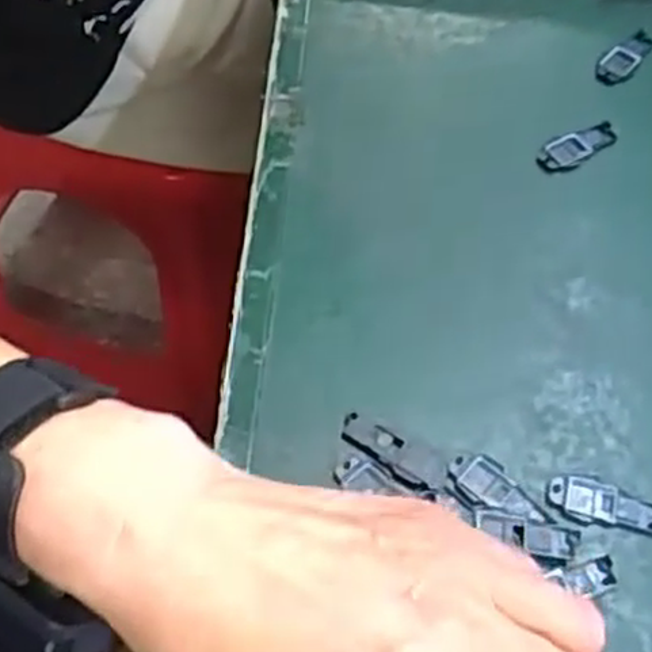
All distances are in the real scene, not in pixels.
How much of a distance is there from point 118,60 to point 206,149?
0.349 feet

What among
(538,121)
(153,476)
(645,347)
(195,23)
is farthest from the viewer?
(195,23)

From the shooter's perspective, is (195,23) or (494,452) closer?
(494,452)

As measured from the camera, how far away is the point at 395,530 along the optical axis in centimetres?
26.3

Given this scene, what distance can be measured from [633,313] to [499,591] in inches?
6.66

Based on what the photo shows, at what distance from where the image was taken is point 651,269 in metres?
0.40

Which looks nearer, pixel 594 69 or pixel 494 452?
pixel 494 452

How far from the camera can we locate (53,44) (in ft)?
2.21

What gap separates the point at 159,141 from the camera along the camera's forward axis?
755mm

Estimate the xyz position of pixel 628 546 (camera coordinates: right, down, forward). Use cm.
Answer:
(10.2, 7.5, 34.0)

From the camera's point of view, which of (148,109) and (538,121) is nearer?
(538,121)

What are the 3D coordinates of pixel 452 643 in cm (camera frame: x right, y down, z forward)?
(3.0, 7.5, 23.8)

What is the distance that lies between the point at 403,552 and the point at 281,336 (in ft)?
0.44

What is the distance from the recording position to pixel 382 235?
402 millimetres

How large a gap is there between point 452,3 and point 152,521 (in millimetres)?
329

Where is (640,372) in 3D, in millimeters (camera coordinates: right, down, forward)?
(118, 17, 376)

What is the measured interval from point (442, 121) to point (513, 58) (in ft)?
0.17

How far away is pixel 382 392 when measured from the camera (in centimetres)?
36.2

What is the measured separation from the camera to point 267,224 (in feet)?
1.31

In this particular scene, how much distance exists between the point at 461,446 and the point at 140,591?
0.14 metres

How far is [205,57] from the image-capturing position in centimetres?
68.7

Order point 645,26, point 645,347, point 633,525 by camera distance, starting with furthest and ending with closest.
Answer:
1. point 645,26
2. point 645,347
3. point 633,525

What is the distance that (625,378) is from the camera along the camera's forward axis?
1.227 ft
